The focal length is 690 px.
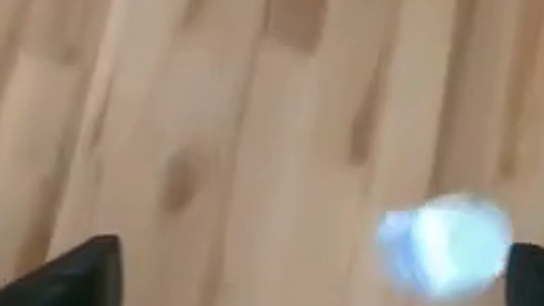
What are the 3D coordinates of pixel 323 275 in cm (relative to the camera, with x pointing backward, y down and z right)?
(-42.2, 7.6, 3.2)

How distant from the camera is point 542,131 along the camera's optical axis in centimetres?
46.9

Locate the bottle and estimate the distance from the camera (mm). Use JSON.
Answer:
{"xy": [448, 241], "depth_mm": 359}

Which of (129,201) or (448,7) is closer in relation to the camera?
(129,201)

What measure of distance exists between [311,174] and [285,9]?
0.353 ft

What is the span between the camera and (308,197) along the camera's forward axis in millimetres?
428

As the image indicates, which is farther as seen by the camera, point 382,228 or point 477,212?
point 382,228

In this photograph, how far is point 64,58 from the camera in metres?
0.408

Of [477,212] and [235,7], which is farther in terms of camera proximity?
[235,7]

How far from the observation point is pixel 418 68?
45.7 cm

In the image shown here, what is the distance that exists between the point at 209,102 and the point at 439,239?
0.160m

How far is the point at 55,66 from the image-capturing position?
0.407 metres

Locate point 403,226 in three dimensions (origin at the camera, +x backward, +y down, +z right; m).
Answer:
(-0.400, 0.043, 0.077)

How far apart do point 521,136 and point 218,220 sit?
0.706ft

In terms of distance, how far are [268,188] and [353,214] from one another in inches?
2.22

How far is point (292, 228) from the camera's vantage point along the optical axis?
422 millimetres

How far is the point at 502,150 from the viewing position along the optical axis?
46.0cm

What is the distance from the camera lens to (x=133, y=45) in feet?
1.373
